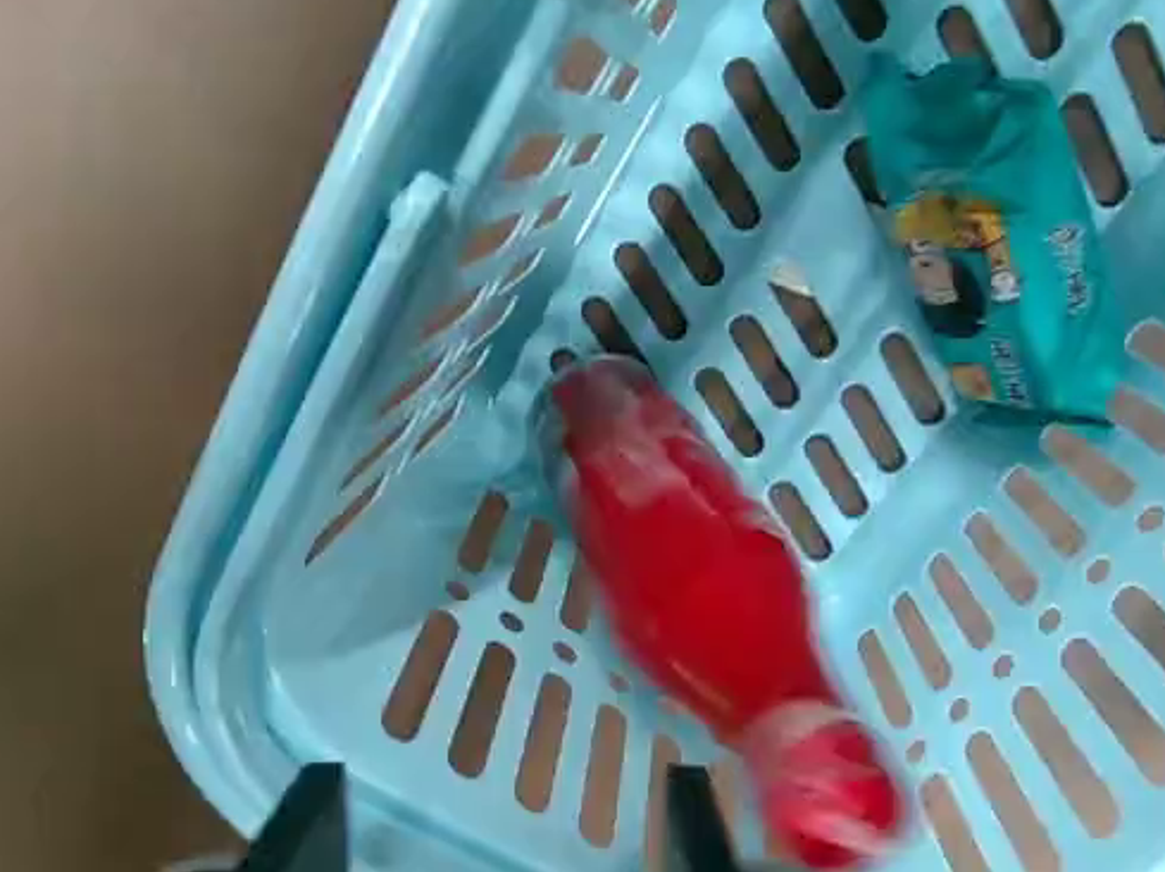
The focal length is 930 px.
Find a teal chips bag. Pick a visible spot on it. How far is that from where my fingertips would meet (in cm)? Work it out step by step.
Where the fingertips would meet: pixel (508, 808), depth ≈ 15.6 cm
Teal chips bag: pixel (973, 163), depth ≈ 25.5 cm
Forward = object depth − fingertip depth = 25.5 − 15.6 = 9.9 cm
Right of the fingertips ≈ 12.4 cm
Down from the fingertips ≈ -14.7 cm
Total distance = √(forward² + right² + down²) = √(9.9² + 12.4² + (-14.7)²) = 21.6 cm
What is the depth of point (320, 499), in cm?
17.5
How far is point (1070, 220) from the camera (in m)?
0.263
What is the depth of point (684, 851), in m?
0.118
